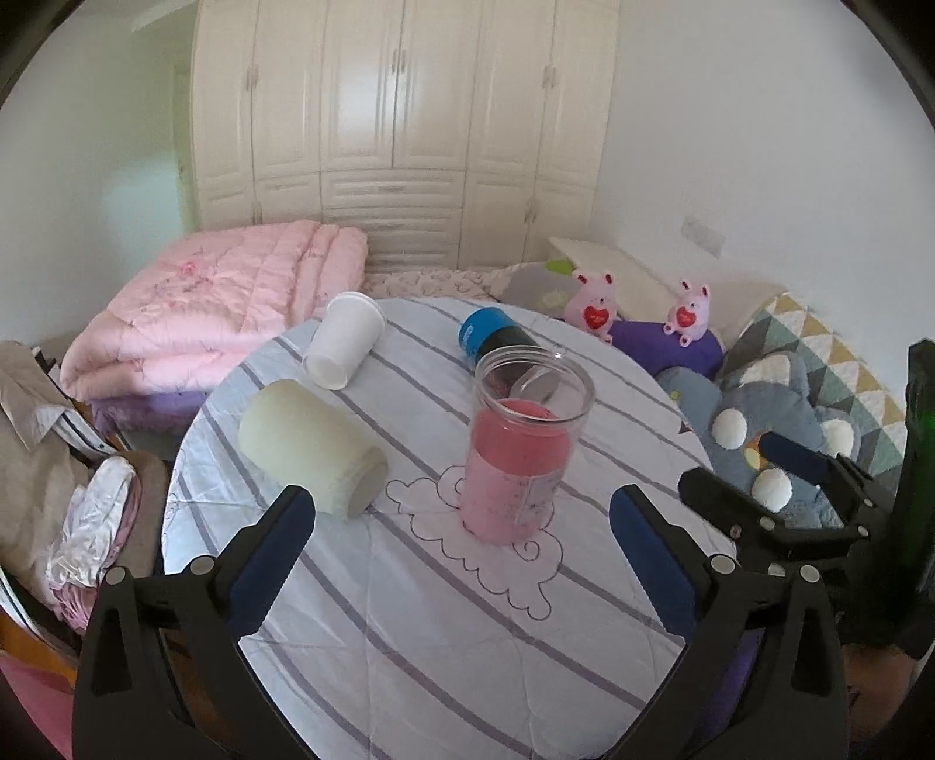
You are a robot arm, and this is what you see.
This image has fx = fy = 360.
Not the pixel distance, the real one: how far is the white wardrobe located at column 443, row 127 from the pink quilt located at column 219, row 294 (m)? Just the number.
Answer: 1.428
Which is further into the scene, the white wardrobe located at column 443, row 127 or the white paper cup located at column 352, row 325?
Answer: white wardrobe
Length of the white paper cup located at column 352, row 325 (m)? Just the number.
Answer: 0.110
